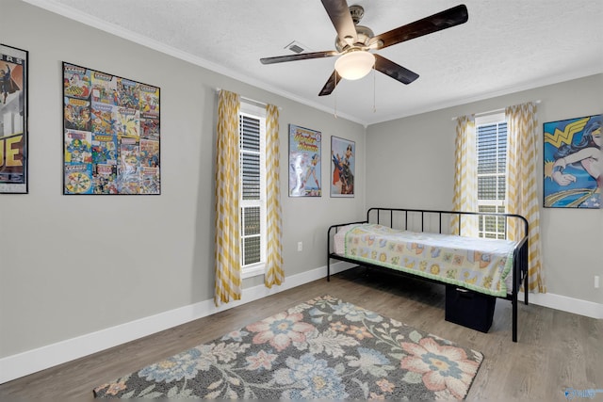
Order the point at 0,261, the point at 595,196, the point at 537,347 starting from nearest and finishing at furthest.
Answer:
the point at 0,261 < the point at 537,347 < the point at 595,196

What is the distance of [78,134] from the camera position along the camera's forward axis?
1898mm

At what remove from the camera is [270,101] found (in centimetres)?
313

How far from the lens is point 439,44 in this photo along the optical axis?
2.20 meters

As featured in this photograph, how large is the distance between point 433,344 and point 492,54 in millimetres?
2560

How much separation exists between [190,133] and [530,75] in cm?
354

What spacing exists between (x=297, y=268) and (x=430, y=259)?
64.1 inches

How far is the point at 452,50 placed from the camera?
2.27m

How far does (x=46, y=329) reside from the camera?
1780 mm

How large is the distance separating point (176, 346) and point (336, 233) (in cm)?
234

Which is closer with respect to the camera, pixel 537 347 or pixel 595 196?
pixel 537 347

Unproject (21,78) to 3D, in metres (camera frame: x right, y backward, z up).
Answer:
(-1.83, -1.69, 0.80)

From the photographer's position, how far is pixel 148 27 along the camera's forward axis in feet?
6.68

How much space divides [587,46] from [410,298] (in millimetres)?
2839

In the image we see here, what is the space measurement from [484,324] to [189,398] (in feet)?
7.78

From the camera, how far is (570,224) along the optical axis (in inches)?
106

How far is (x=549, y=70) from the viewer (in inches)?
102

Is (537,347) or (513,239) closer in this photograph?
(537,347)

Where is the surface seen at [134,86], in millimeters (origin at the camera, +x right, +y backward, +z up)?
(-1384, -2139, 951)

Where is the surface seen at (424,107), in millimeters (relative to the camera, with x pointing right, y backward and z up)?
(1776, -3732, 1347)

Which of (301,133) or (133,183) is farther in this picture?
(301,133)

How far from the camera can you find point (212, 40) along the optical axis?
2195 mm

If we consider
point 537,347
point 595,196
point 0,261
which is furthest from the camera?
point 595,196
